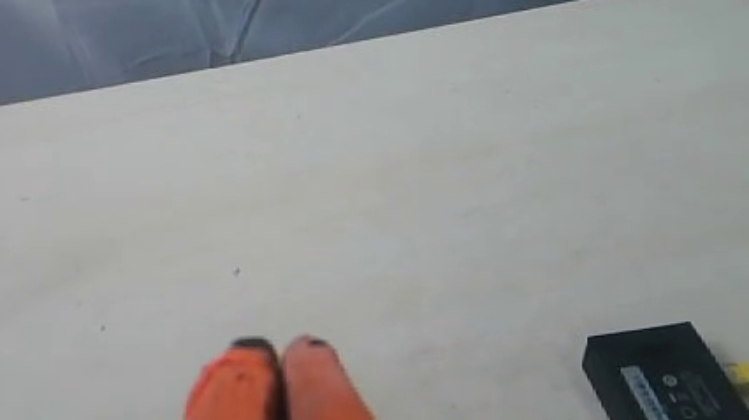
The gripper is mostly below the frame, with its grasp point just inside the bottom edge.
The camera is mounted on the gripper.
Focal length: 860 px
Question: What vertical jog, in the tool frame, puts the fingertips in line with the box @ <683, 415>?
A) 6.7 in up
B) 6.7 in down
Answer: B)

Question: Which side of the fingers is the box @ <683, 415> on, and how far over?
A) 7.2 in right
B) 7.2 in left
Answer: A)

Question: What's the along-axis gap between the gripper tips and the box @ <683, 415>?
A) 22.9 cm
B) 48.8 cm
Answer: A)

